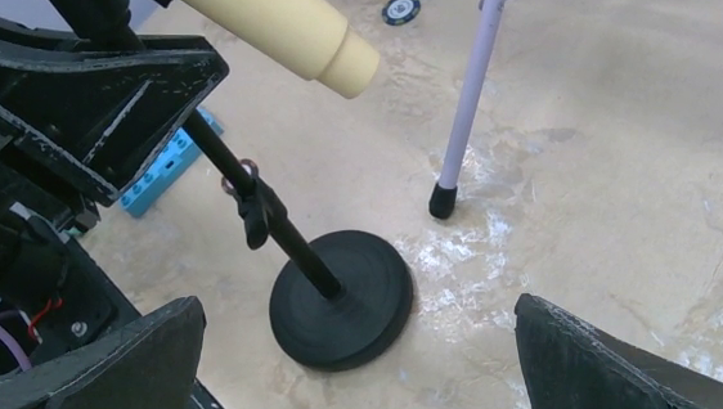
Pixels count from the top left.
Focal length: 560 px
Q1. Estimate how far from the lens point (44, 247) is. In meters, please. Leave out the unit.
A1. 0.540

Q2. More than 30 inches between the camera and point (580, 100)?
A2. no

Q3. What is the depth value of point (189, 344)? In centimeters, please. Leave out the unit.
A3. 13.3

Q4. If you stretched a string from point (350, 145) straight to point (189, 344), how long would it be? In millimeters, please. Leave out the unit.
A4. 391

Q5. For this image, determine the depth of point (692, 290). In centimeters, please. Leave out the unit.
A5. 35.0

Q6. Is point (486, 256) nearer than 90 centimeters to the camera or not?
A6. yes

